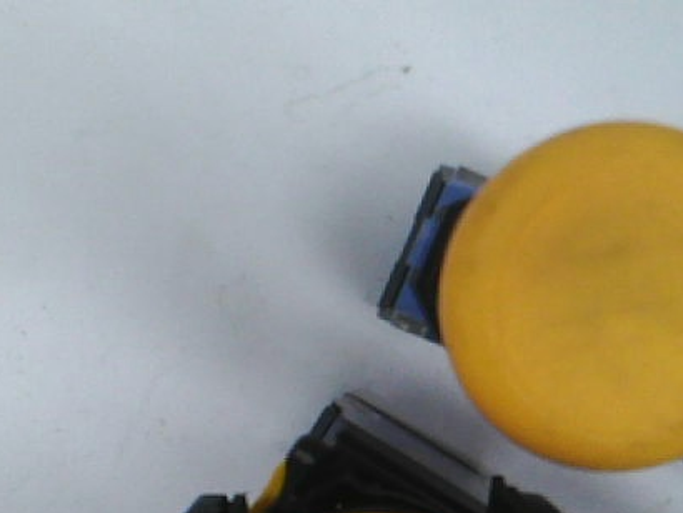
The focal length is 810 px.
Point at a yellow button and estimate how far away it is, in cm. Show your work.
Position in the image: (617, 295)
Edge pixels: (616, 124), (616, 467)
Apparent size = 467 − 124 = 343 px
True size ≈ 3.7 cm
Depth = focal length × true size / apparent size = 810 × 3.7 / 343 = 8.7 cm
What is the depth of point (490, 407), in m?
0.090
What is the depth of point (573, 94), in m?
0.158
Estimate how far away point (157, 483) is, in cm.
16.5
